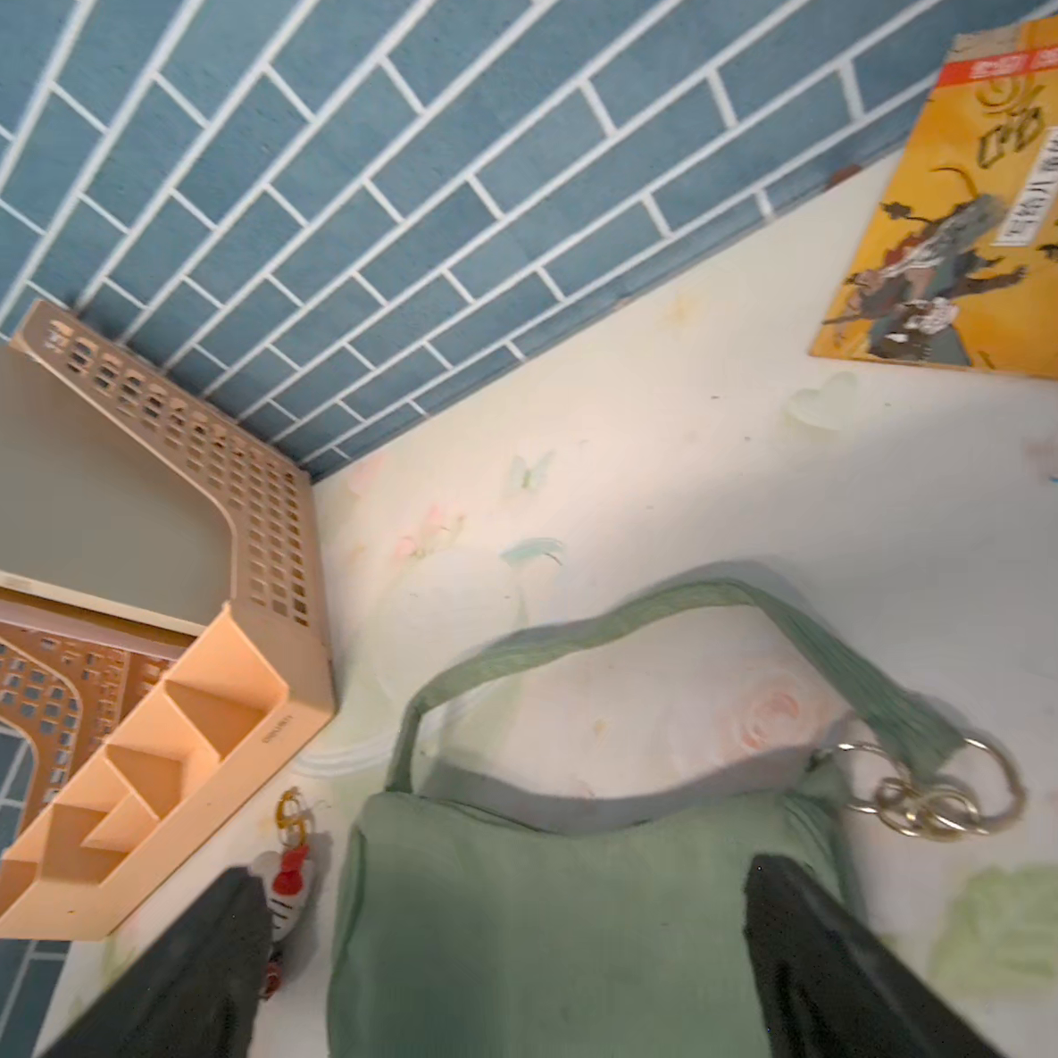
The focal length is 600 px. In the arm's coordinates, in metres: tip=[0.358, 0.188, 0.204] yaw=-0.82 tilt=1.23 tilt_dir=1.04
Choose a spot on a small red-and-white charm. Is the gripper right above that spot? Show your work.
Small red-and-white charm: pixel (289, 878)
Where the gripper would land: (839, 975)
Offset right in the image ≈ -0.302 m
Offset up in the image ≈ 0.057 m
Image right, in the arm's axes = (cos(yaw), sin(yaw)) = (cos(-0.82), sin(-0.82)) = (0.682, -0.731)
Image up, in the arm's axes = (-sin(yaw), cos(yaw)) = (0.731, 0.682)
Move = offset right × image right + offset up × image up = -0.302 × (0.682, -0.731) + 0.057 × (0.731, 0.682) = (-0.164, 0.260) m
Goal = tip + move = (0.358, 0.188) + (-0.164, 0.260) = (0.194, 0.448) m
Length of the move = √((-0.164)² + 0.260²) = 0.307 m
Lined up (within 0.02 m)? 0.307 ≥ 0.02, so no
